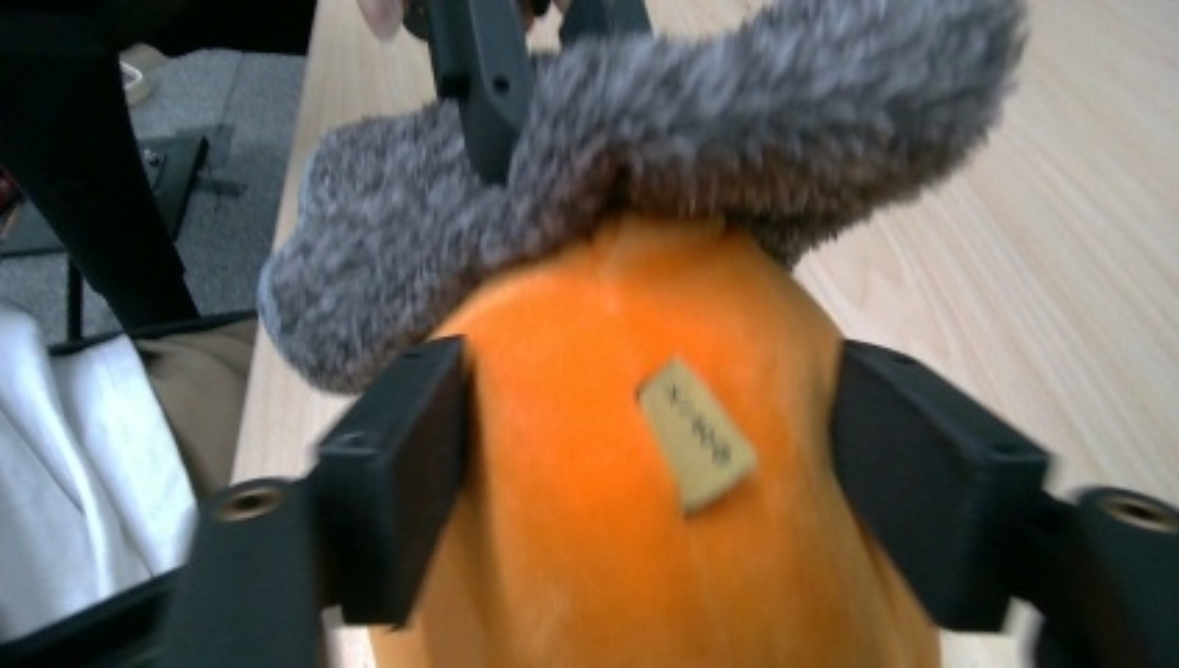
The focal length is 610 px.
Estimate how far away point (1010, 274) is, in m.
0.254
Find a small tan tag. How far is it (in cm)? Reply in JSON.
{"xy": [699, 432], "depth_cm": 9.2}
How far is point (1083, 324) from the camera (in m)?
0.239
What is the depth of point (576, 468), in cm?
9.1
